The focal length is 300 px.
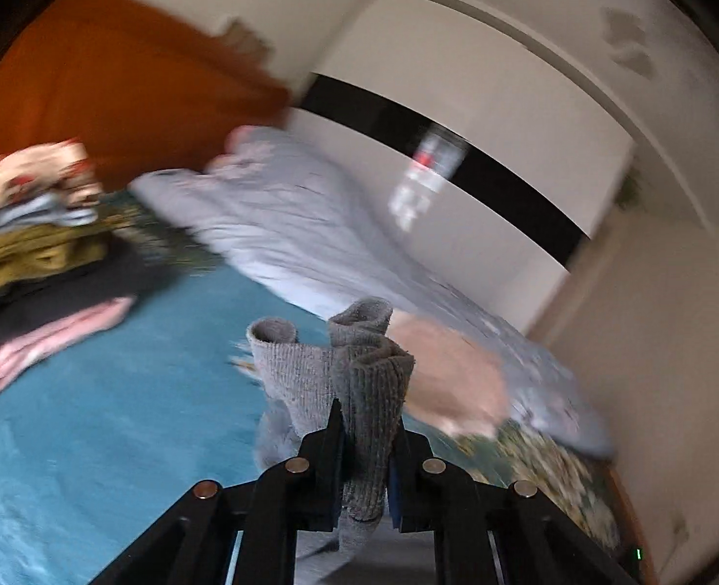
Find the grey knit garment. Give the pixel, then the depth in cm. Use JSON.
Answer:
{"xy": [371, 390], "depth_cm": 9.2}

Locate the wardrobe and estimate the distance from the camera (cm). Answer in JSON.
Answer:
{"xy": [454, 145], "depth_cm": 160.6}

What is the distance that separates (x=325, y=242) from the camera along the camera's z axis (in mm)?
908

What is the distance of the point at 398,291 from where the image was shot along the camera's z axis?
0.922 meters

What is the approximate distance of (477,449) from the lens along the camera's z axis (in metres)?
0.507

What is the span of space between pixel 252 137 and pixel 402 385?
124.4cm

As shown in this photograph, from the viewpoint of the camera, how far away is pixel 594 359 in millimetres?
2234

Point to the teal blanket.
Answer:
(102, 424)

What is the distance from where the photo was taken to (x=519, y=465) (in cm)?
51.5

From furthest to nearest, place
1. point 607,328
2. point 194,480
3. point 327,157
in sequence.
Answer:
1. point 607,328
2. point 327,157
3. point 194,480

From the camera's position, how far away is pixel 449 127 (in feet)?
5.164

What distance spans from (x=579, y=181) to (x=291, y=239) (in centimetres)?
188.3

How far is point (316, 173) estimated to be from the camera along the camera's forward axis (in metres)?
1.019

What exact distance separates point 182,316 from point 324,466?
471mm

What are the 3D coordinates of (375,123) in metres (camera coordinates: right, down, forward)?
(0.096, -1.046, 1.639)

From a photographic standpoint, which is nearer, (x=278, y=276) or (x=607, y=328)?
(x=278, y=276)

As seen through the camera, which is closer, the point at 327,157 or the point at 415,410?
the point at 415,410

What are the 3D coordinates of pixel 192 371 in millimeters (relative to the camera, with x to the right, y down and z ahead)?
(-237, 105, 366)

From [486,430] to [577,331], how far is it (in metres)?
3.035

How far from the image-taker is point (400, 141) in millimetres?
1653
